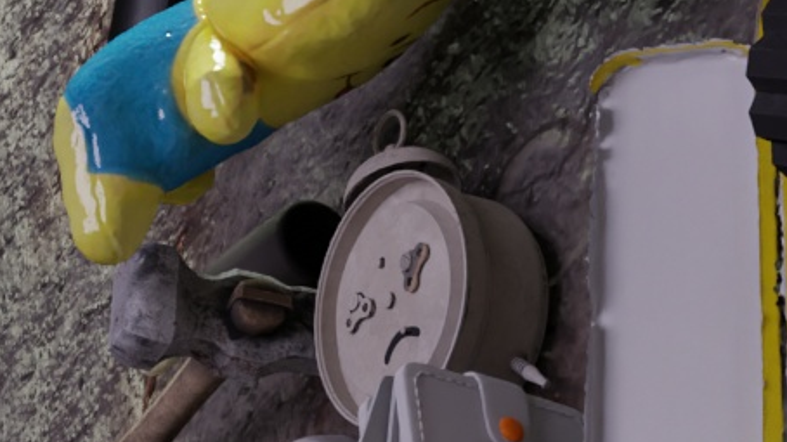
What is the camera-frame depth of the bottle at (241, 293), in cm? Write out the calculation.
Edges: (116, 286), (318, 286)
True size parallel to the image plane ≈ 10.6 cm
Size in the image = 318 − 116 = 202 px
Focal length ≈ 1590 px
Depth = focal length × true size ÷ size in the image = 1590 × 10.6 ÷ 202 = 83.4 cm
